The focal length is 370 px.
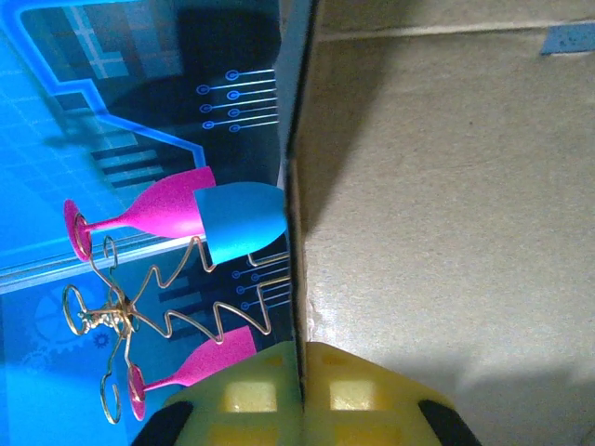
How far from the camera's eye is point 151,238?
789 mm

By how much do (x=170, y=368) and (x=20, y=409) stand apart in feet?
0.883

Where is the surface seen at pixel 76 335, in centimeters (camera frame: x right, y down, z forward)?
(-45.0, 22.2, 73.1)

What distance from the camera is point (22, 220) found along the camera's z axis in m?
0.611

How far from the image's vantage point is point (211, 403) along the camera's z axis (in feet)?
0.207

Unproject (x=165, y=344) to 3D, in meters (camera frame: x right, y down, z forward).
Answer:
(-0.275, 0.243, 0.749)

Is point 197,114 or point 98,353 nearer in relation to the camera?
point 197,114

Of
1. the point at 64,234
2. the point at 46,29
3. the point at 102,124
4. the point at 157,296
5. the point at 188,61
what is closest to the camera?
the point at 46,29

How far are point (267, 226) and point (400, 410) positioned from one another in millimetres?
326

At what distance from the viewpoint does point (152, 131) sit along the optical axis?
0.514 metres

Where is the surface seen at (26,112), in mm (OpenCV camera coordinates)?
(-317, -133, 420)

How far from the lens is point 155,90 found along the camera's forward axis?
17.59 inches

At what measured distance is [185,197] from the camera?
16.75 inches

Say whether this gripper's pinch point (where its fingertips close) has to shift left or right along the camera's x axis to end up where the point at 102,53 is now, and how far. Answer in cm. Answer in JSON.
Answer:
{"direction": "left", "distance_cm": 20.9}

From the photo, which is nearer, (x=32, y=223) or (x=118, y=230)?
(x=32, y=223)

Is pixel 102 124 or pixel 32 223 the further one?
pixel 32 223

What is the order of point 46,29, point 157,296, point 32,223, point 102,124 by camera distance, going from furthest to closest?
point 157,296 > point 32,223 > point 102,124 > point 46,29

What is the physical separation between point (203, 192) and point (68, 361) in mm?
577

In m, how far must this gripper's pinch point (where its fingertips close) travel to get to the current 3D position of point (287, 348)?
0.011

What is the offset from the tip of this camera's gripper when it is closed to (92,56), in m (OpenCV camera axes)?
(-0.219, -0.214, 0.286)

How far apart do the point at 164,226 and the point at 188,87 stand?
0.587 feet

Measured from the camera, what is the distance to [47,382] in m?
0.693

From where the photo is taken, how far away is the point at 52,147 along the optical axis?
48.1 cm

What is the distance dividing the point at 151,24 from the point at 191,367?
0.415 meters

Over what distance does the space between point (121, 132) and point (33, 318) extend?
49.1cm

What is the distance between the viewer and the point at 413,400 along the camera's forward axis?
0.207 feet

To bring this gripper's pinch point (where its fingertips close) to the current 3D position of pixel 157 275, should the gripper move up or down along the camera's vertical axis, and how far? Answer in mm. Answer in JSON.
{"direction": "down", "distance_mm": 71}
